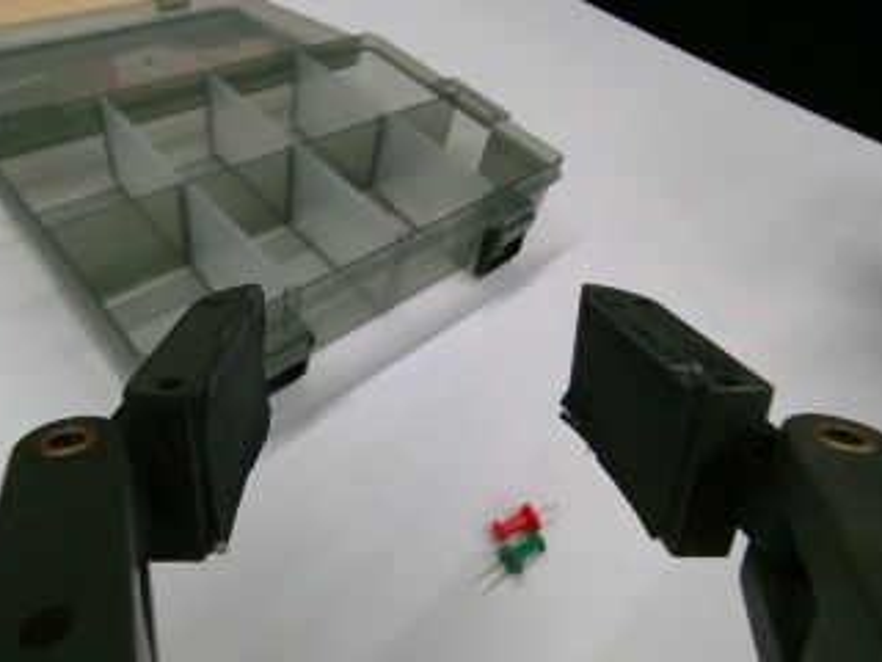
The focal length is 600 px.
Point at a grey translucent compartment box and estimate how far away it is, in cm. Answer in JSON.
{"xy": [219, 144], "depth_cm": 27.8}
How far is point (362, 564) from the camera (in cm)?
17.3
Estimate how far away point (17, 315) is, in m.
0.211
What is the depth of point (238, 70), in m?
0.270
